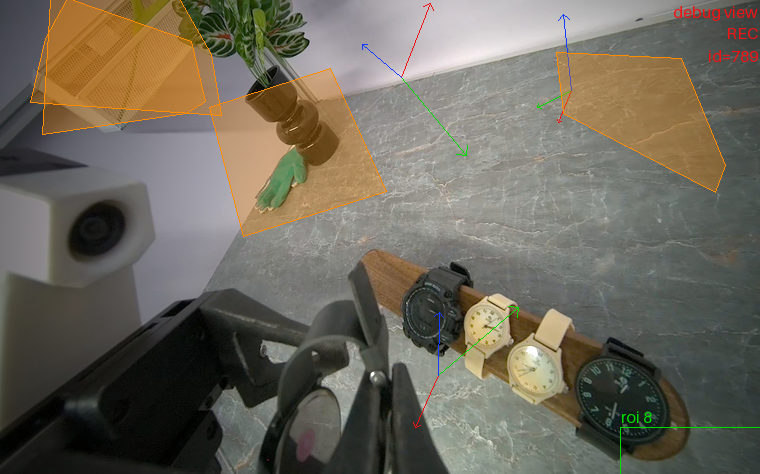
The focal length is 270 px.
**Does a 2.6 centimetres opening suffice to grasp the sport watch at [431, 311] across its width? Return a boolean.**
False

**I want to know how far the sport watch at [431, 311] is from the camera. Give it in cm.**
21.8 centimetres.

